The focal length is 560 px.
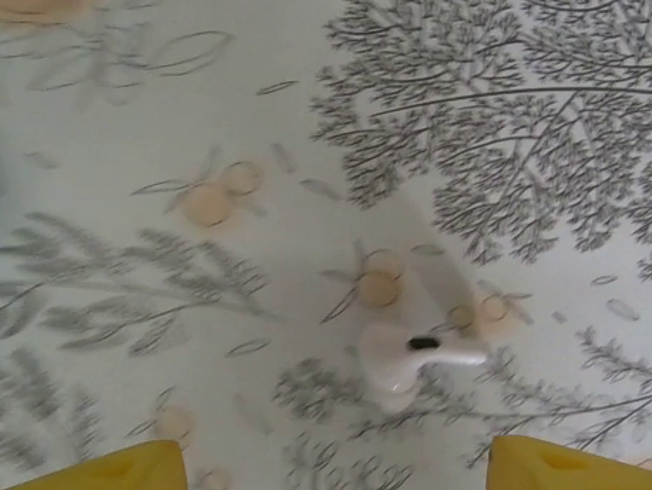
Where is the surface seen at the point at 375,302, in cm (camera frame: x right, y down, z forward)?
(1.3, 1.5, 14.3)

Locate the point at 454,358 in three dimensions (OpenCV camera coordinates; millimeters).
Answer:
(32, 28, 139)

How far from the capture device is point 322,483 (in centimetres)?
15.2

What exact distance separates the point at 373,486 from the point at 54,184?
0.116 m

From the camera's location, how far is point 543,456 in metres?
0.080

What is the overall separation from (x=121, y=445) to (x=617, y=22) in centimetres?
16.6

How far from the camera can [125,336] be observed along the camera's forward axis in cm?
14.6

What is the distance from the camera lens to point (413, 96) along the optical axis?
135 mm

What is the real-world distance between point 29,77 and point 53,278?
0.166 ft

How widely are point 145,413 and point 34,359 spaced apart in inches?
1.30

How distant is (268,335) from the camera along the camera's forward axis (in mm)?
145

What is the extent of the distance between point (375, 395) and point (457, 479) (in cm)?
3.3

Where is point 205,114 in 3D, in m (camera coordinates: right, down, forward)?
(-0.030, -0.032, 0.137)

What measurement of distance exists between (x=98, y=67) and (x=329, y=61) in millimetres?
56

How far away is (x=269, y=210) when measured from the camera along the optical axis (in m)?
0.140

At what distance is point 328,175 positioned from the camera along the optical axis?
0.455ft

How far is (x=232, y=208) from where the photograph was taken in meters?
0.140

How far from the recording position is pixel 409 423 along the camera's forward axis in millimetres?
148
